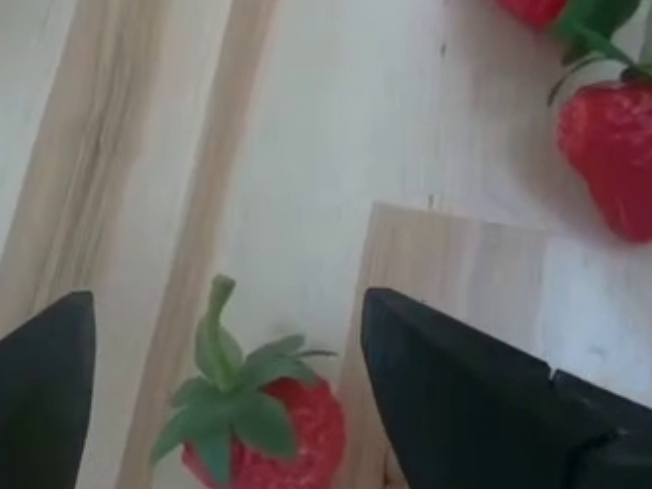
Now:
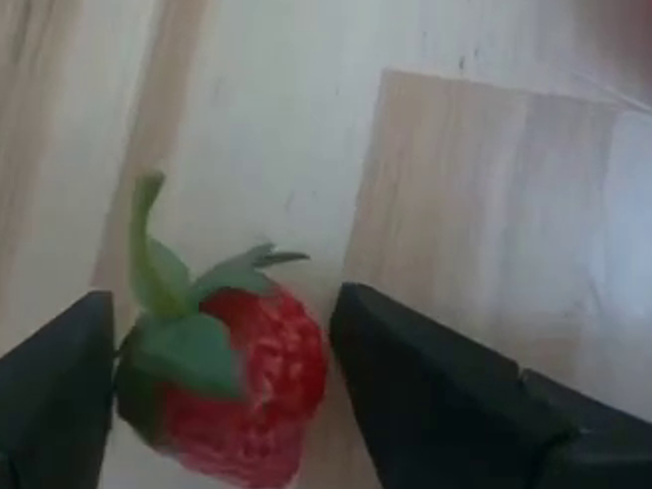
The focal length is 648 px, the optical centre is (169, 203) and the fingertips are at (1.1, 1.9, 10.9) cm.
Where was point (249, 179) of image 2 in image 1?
[273, 280]
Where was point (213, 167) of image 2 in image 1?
[245, 271]
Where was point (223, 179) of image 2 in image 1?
[253, 280]
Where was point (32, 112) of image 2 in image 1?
[99, 228]
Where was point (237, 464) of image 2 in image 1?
out of view
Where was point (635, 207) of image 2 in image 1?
[562, 310]
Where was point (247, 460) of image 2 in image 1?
out of view
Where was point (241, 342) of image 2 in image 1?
[278, 409]
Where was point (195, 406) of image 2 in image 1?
[247, 458]
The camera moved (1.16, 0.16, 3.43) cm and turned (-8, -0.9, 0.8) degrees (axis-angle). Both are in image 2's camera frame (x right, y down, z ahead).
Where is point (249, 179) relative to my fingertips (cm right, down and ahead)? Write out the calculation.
Match in image 1: (273, 280)
Lens distortion: small
Without the rotation = (273, 280) rotated by (8, 0.9, -0.8) degrees = (283, 188)
Parallax in x = 283 - 249 = 34 px
Pixels from centre = 283 - 169 = 114 px
Depth = (focal length * move right - pixels from centre * move ahead) / parallax = (648 * 1.16 - 114 * 3.43) / 34 = (751.68 - 391.02) / 34 = 360.66 / 34 = 10.6 cm
Right of the camera = (x - centre x) * depth / focal length = (249 - 169) * 10.6 / 648 = 1.3 cm
Down from the camera = (y - centre y) * depth / focal length = (179 - 203) * 10.6 / 648 = -0.4 cm
From the fingertips = (right, down, depth) - fingertips = (1.3, -0.4, 10.6) - (1.1, 1.9, 10.9) = (0.2, -2.3, -0.3) cm
Would closing now pinch that exact spot? no
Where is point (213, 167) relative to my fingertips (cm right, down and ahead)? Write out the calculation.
Match in image 1: (245, 271)
Lens distortion: small
Without the rotation = (245, 271) rotated by (8, 0.9, -0.8) degrees = (255, 179)
Parallax in x = 255 - 213 = 42 px
Pixels from centre = 255 - 169 = 86 px
Depth = (focal length * move right - pixels from centre * move ahead) / parallax = (648 * 1.16 - 86 * 3.43) / 42 = (751.68 - 294.98) / 42 = 456.7 / 42 = 10.9 cm
Right of the camera = (x - centre x) * depth / focal length = (213 - 169) * 10.9 / 648 = 0.7 cm
Down from the camera = (y - centre y) * depth / focal length = (167 - 203) * 10.9 / 648 = -0.6 cm
From the fingertips = (right, down, depth) - fingertips = (0.7, -0.6, 10.9) - (1.1, 1.9, 10.9) = (-0.4, -2.5, 0.0) cm
Would closing now pinch that exact spot? no
